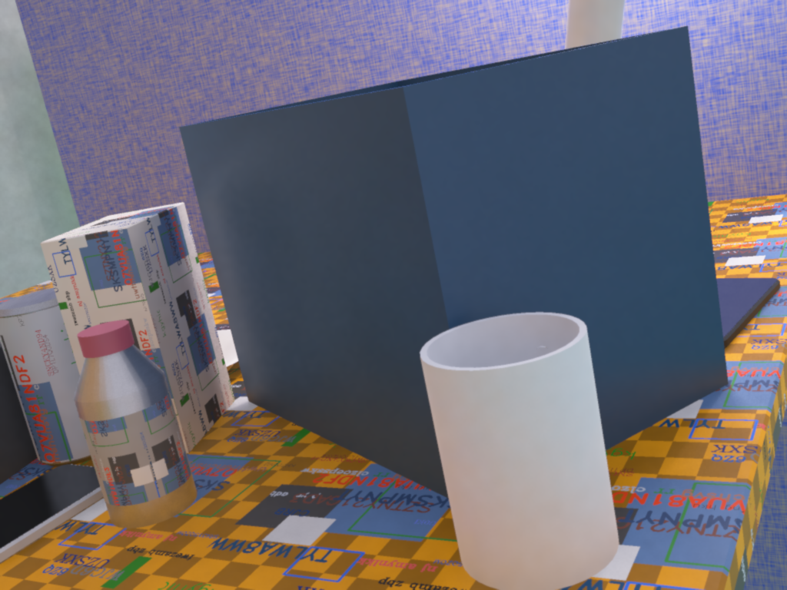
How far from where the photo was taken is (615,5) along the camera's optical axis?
843 millimetres

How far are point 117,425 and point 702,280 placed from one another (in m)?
0.356

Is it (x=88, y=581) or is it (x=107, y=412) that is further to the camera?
(x=107, y=412)

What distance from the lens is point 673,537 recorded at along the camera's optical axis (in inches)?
15.91

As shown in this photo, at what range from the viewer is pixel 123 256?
58.9 centimetres

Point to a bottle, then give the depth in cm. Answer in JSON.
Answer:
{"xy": [131, 429], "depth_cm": 51.1}

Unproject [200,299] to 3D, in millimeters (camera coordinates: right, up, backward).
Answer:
(-148, -3, -678)

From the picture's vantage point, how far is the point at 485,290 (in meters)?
0.442

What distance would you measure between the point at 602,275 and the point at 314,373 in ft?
0.664

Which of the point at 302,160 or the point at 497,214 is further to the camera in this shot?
the point at 302,160

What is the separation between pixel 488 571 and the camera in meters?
0.393

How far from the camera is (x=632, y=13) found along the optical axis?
1.068 metres

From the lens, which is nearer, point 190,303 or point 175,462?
point 175,462

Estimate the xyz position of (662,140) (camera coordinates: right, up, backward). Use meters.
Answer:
(0.152, 0.088, -0.501)

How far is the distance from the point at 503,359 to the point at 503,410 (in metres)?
0.071

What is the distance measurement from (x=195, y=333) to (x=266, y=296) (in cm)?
8.2

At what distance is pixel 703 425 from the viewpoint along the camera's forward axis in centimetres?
50.7

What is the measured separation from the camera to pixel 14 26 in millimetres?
2570
